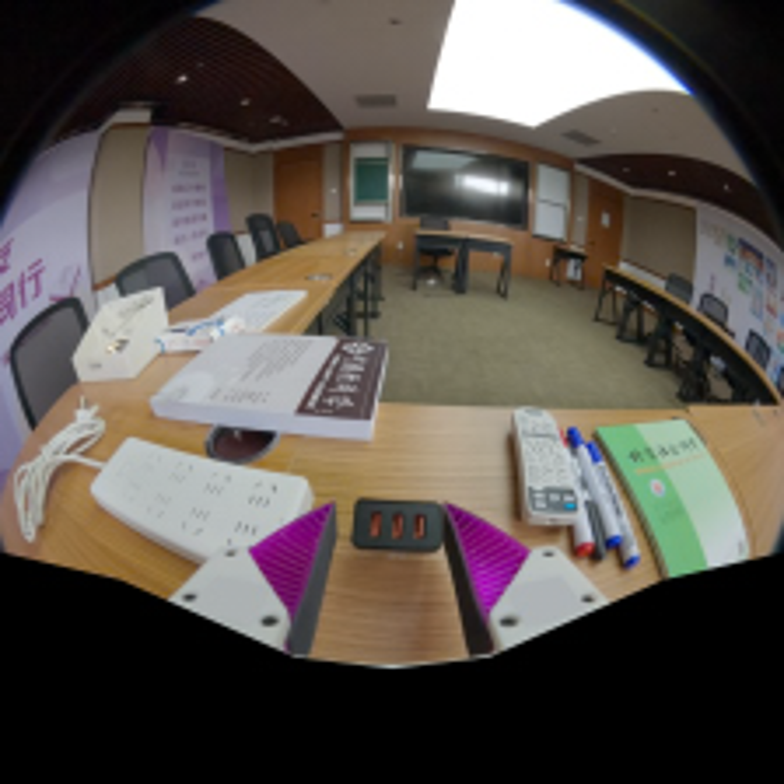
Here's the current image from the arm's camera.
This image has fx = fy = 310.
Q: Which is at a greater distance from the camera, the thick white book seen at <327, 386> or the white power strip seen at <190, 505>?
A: thick white book
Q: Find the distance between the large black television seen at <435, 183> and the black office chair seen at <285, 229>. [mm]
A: 3053
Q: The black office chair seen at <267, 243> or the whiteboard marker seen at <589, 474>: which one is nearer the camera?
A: whiteboard marker
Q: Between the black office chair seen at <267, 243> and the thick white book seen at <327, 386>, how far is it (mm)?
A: 2395
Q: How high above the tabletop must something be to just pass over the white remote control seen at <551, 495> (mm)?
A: 26
